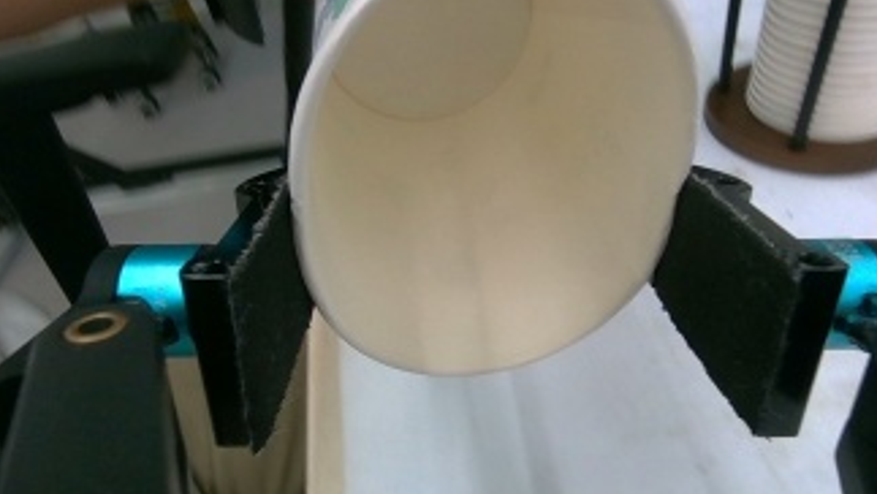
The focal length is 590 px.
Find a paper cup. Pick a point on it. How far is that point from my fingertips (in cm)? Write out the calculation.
Where the fingertips would meet: at (485, 283), depth ≈ 11.2 cm
Paper cup: at (492, 126), depth ≈ 15.7 cm
Ahead = object depth - fingertip depth = 15.7 - 11.2 = 4.5 cm
Right of the fingertips ≈ 0.6 cm
Down from the fingertips ≈ -3.9 cm
Total distance = √(ahead² + right² + down²) = √(4.5² + 0.6² + (-3.9)²) = 6.0 cm
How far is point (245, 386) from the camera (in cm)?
7.9
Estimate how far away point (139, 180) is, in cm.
151.9
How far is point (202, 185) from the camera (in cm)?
151.6
